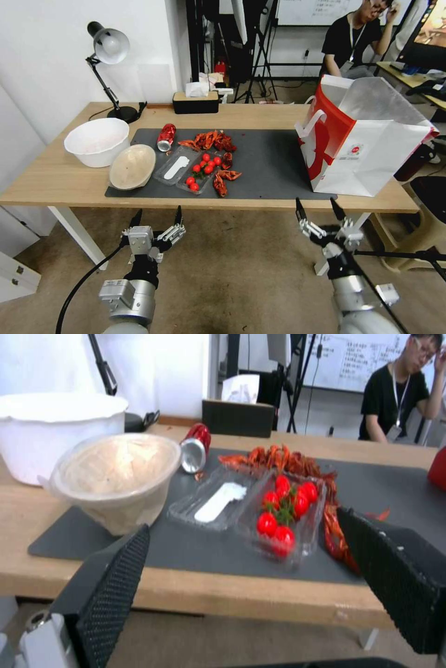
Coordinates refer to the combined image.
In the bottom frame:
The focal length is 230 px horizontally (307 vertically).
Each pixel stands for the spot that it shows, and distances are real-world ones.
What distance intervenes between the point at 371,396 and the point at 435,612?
7.100ft

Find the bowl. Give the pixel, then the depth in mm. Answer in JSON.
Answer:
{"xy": [114, 475], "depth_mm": 361}

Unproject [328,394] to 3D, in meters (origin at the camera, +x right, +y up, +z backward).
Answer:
(1.294, 0.985, -2.720)

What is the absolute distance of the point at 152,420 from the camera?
761 mm

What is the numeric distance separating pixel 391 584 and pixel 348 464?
60.7 cm

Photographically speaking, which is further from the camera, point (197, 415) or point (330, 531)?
point (197, 415)

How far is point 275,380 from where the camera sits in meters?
2.138

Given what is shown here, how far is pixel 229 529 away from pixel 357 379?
9.270 ft

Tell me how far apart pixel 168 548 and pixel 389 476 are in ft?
1.865

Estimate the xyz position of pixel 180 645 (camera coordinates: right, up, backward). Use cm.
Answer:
(-19.3, -50.4, -105.5)

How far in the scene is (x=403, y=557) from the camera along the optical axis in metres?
0.074

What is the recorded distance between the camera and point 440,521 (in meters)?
0.394

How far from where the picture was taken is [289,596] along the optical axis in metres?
0.247

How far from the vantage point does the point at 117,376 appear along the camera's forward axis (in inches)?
31.27

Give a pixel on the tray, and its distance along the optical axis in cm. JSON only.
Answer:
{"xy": [283, 513], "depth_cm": 33.3}

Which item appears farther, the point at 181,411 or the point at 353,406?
the point at 353,406

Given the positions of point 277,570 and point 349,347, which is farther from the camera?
point 349,347

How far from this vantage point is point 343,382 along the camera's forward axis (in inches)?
98.08

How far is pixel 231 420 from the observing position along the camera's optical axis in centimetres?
72.9
